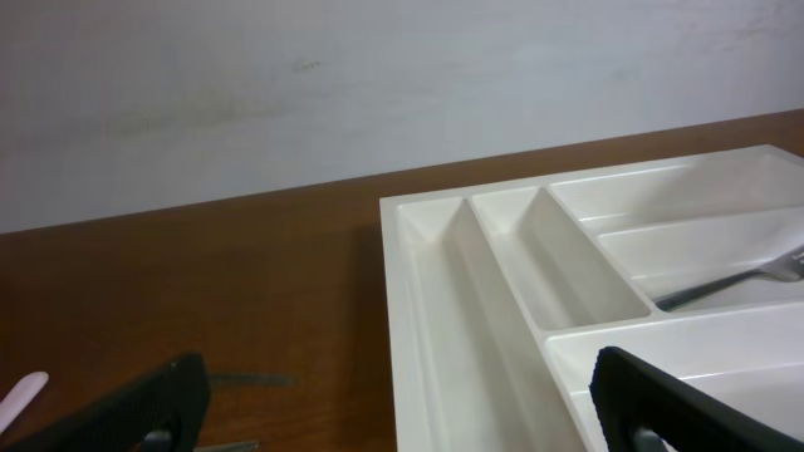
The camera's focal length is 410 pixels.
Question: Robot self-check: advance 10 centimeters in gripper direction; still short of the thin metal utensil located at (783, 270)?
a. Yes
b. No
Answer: a

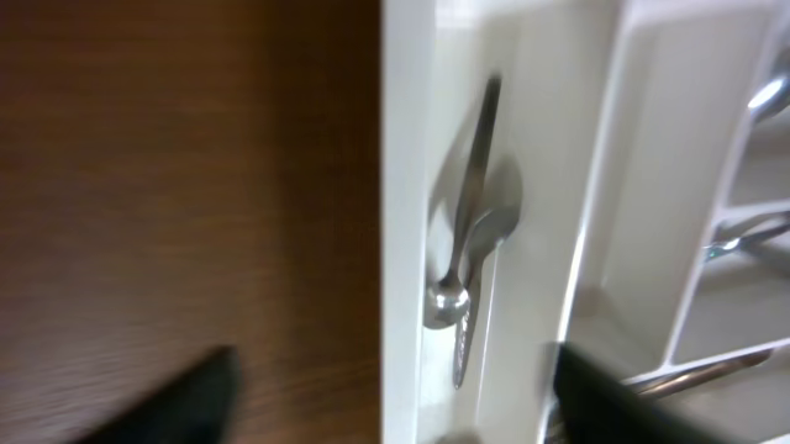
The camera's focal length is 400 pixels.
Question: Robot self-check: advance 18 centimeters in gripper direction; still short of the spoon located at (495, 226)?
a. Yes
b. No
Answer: b

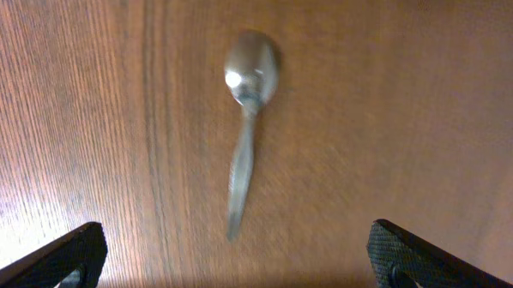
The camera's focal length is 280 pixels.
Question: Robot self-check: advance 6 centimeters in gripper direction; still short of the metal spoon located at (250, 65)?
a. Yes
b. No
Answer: a

